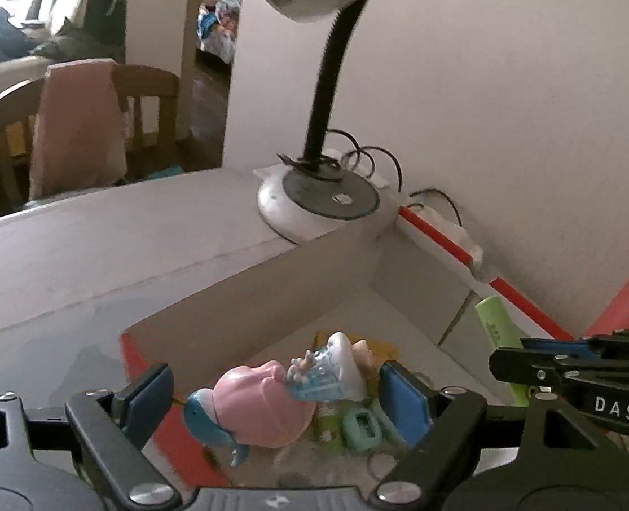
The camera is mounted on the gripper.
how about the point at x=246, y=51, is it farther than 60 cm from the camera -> yes
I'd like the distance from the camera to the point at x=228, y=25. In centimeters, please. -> approx. 276.4 cm
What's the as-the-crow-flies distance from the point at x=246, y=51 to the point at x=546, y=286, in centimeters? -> approx. 79.6 cm
